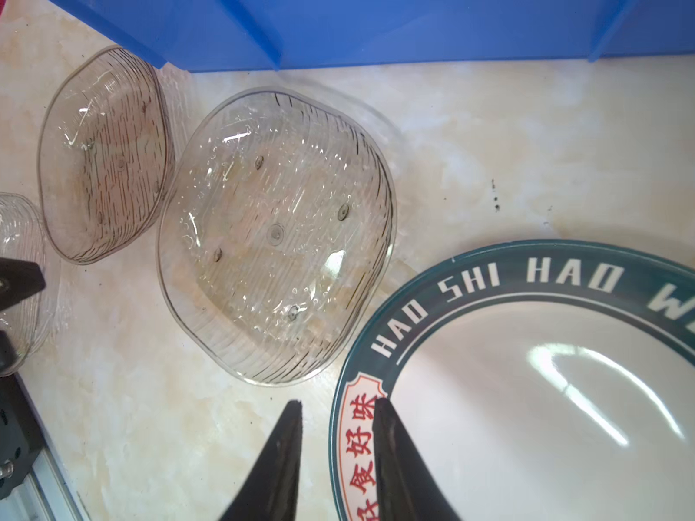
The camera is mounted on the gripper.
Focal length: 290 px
Looking down the gripper's axis, how far ahead of the tips is the lettered plate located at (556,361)?
2.7 cm
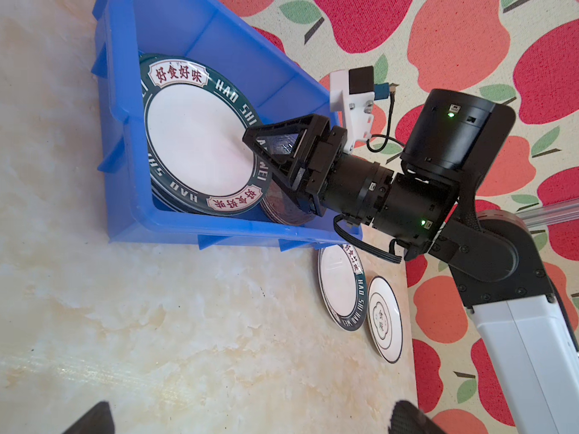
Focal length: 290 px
Looking down the gripper's axis, how far ahead of the tips is the blue plastic bin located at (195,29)?
33.1 cm
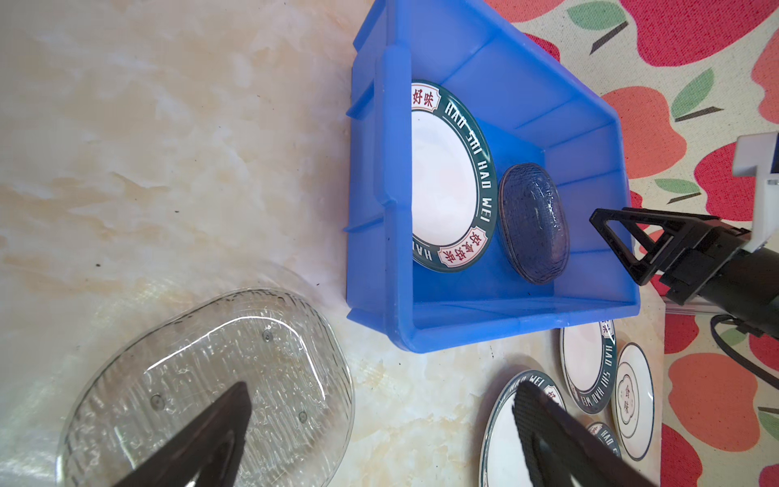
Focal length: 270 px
Looking down the gripper's axis, how far ahead of the tips is the blue plastic bin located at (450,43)?
23.9 cm
